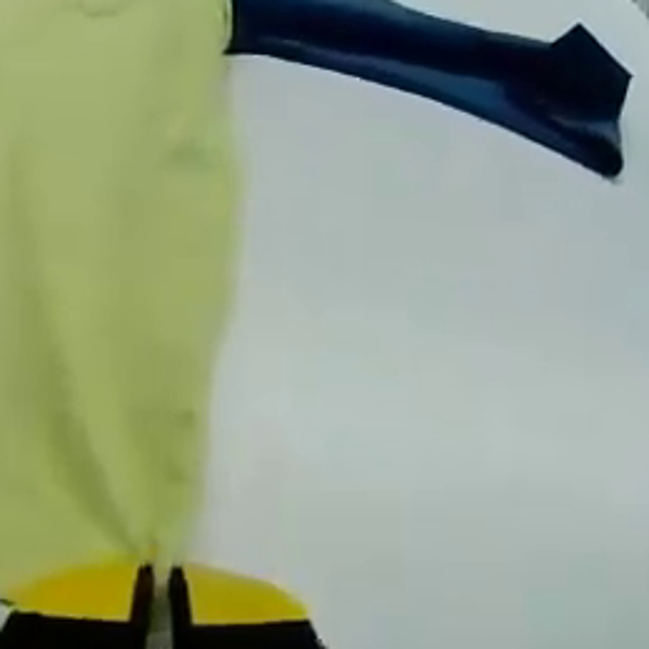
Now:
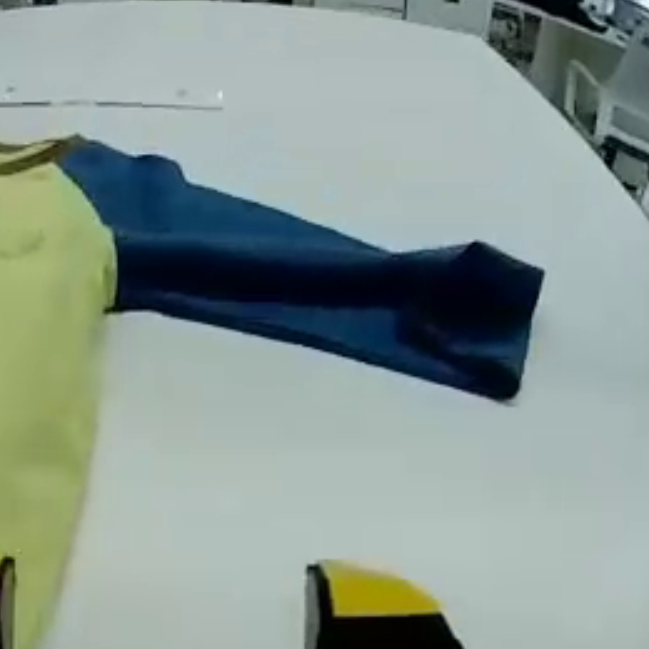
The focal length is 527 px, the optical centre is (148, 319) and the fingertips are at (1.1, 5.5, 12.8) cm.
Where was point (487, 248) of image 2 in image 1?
[587, 33]
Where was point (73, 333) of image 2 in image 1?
[194, 69]
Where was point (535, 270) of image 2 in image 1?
[624, 72]
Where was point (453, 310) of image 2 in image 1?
[555, 89]
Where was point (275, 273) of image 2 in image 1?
[386, 35]
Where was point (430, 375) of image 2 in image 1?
[544, 141]
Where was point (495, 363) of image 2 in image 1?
[602, 138]
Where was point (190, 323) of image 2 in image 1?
[313, 68]
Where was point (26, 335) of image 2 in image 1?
[139, 73]
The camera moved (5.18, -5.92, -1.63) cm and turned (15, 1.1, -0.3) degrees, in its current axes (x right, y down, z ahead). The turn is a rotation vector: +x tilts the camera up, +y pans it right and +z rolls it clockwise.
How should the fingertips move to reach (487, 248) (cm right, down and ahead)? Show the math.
Same point in image 1: (587, 33)
Lens distortion: too large to triangulate
Depth ~ 23.5 cm
Right of the camera ~ 18.0 cm
Down from the camera ~ -3.8 cm
Offset = (right, down, depth) - fingertips = (18.0, -3.8, 23.5) - (1.1, 5.5, 12.8) = (16.9, -9.3, 10.7) cm
Would the fingertips close on that exact spot? no
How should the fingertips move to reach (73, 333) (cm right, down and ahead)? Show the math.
Same point in image 1: (194, 69)
Lens distortion: too large to triangulate
Depth ~ 25.5 cm
Right of the camera = (x - centre x) * depth / focal length = (73 - 148) * 25.5 / 527 = -3.6 cm
Down from the camera = (y - centre y) * depth / focal length = (333 - 319) * 25.5 / 527 = 0.7 cm
Offset = (right, down, depth) - fingertips = (-3.6, 0.7, 25.5) - (1.1, 5.5, 12.8) = (-4.7, -4.8, 12.7) cm
Would the fingertips close on that exact spot? no
